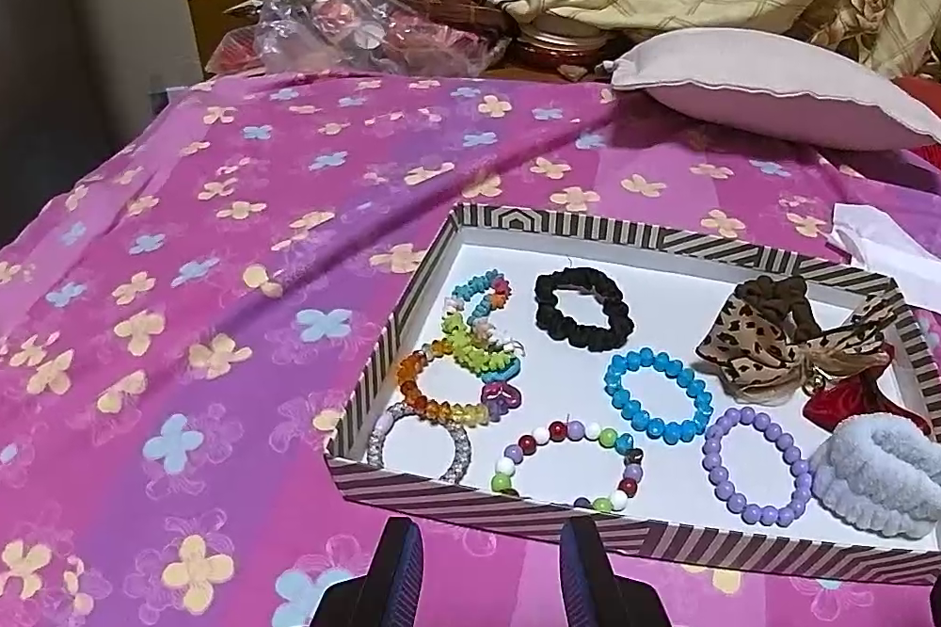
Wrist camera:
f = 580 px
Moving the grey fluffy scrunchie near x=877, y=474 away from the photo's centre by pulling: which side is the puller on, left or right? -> right
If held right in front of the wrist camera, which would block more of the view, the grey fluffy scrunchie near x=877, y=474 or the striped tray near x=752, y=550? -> the striped tray
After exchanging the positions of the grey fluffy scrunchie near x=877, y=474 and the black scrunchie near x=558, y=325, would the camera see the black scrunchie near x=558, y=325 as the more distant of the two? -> no
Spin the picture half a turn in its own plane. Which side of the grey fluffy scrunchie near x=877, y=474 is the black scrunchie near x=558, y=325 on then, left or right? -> right
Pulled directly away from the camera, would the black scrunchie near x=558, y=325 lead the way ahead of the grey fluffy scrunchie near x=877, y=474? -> yes
